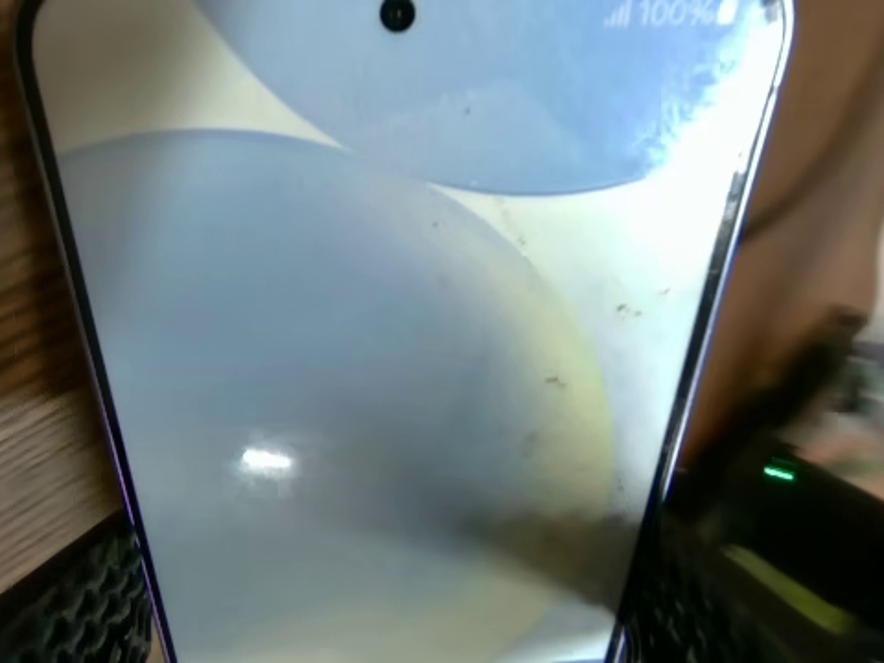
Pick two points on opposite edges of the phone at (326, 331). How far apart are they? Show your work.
Real span: about 7.7 cm
Endpoints: (83, 331), (708, 331)
Span in pixels = 708 - 83 = 625 px
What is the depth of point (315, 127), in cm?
6.4
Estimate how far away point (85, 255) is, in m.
0.070
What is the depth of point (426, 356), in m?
0.075
